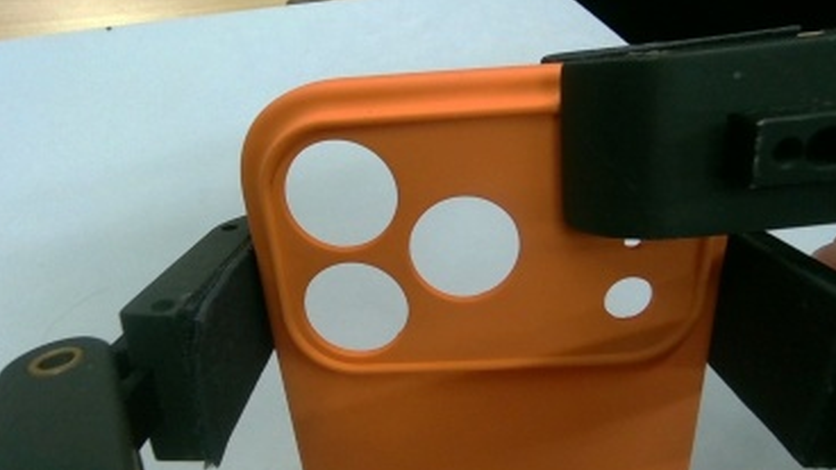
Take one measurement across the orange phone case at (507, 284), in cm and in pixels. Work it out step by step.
Real size ~ 7.2 cm
Edge pixels: (264, 284), (714, 284)
Size in pixels = 714 - 264 = 450 px
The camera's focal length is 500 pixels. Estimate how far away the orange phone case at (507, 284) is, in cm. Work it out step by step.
Distance from the camera = focal length * real size / size in pixels = 500 * 7.2 / 450 = 8.0 cm
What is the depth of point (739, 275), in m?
0.075
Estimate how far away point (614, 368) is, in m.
0.081
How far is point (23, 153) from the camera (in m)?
0.216
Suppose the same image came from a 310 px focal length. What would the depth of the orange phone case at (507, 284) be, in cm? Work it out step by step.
Distance from the camera = focal length * real size / size in pixels = 310 * 7.2 / 450 = 5.0 cm
